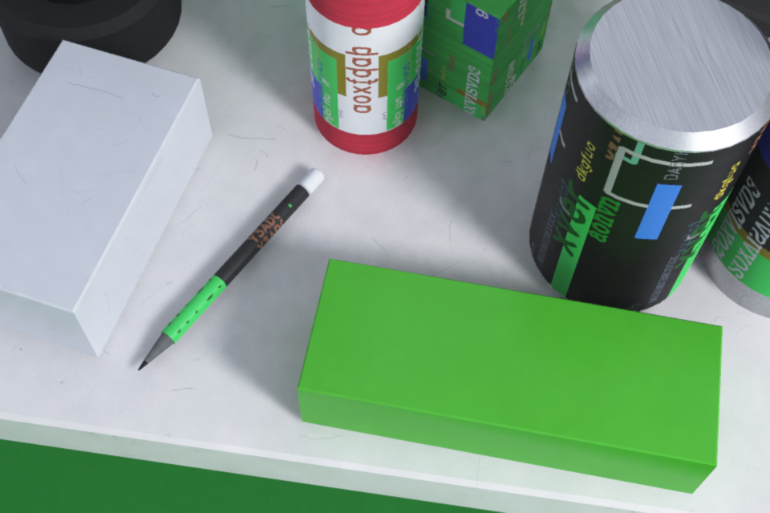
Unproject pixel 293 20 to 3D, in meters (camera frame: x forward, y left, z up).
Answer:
(0.506, 0.043, 0.111)

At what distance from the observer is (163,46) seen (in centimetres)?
49.1

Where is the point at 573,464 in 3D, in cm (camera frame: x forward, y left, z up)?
(39.4, -6.9, -7.6)

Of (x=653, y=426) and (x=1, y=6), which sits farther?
(x=1, y=6)

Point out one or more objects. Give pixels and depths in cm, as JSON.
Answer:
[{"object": "pen", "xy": [235, 264], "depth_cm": 43.5}, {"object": "block", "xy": [514, 376], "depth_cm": 38.4}]

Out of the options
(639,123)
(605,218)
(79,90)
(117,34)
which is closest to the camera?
(639,123)

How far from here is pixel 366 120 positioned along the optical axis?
44.8 cm

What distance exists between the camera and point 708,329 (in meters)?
0.393

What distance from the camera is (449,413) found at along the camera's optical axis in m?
0.376

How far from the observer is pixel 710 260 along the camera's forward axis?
437 millimetres

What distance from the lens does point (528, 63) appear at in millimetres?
491

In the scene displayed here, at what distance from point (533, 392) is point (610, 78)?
0.373ft

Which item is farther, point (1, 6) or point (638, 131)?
point (1, 6)

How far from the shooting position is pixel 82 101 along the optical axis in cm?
43.1

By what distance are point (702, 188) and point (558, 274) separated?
85mm

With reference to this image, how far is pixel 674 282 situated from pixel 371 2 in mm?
159

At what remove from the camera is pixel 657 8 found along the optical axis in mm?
352

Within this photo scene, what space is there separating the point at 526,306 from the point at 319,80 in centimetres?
12.7
